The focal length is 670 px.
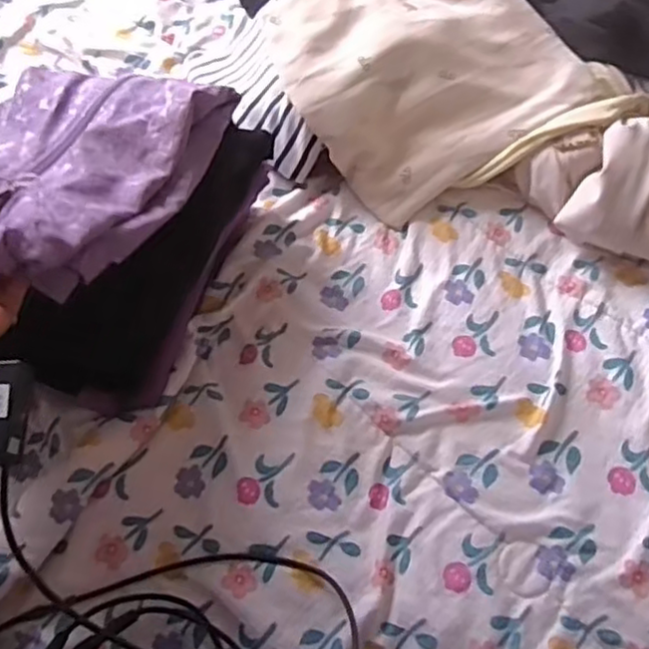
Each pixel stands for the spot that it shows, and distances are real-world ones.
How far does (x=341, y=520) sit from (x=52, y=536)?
259 mm

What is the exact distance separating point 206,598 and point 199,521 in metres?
0.066

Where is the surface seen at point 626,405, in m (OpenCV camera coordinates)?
(0.288, 0.077, 0.656)

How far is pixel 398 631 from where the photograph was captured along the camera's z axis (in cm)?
58.4

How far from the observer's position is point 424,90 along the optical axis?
76.2 centimetres

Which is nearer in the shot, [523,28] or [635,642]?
[635,642]

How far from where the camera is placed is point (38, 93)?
70.8cm

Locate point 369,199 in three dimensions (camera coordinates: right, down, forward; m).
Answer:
(0.051, -0.144, 0.772)

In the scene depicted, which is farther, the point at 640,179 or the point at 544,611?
the point at 640,179

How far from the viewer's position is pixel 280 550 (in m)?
0.614

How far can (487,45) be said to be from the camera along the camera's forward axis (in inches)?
31.27

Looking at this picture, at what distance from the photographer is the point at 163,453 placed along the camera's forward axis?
65.7 centimetres

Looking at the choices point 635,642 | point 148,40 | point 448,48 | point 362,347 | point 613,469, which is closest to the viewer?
point 635,642

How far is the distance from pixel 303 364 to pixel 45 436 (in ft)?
0.864

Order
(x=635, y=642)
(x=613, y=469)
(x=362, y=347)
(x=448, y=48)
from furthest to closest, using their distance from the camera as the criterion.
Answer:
(x=448, y=48) > (x=362, y=347) > (x=613, y=469) > (x=635, y=642)

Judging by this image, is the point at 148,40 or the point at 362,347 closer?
the point at 362,347

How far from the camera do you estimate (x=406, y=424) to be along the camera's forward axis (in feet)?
2.170

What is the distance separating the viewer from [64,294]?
0.545m

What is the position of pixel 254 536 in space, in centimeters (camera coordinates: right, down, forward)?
(-6.4, 19.3, 61.9)

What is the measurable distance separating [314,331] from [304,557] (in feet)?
0.749

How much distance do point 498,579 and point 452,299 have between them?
278mm

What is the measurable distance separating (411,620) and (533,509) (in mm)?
147

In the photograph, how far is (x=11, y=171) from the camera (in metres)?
0.612
